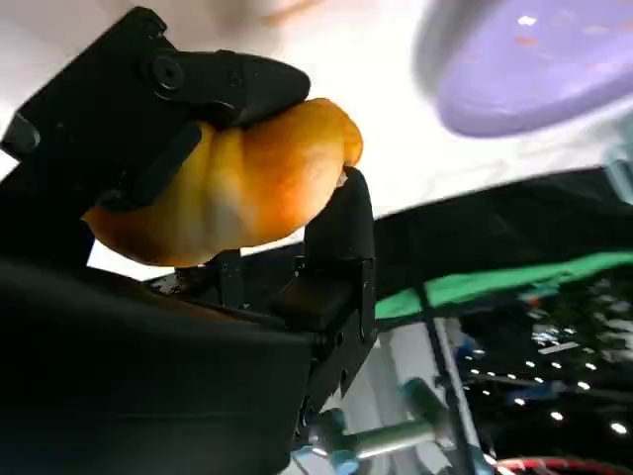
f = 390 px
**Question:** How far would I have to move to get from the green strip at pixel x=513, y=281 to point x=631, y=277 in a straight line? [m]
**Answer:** 3.36 m

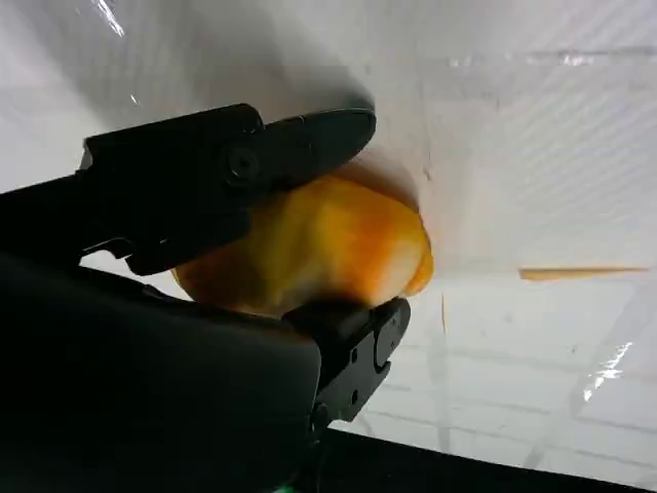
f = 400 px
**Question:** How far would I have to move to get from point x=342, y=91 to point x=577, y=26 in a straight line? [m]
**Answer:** 0.06 m

